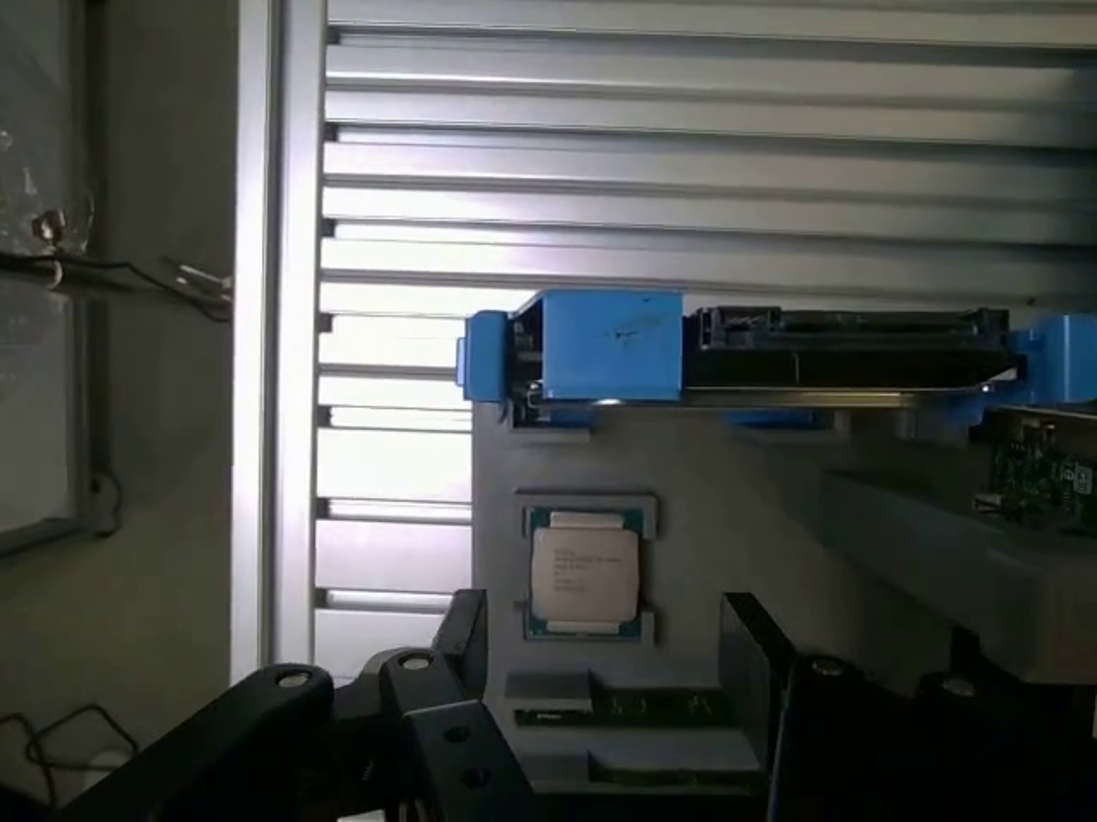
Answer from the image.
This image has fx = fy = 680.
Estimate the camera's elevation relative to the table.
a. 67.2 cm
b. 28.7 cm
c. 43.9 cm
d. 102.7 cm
b
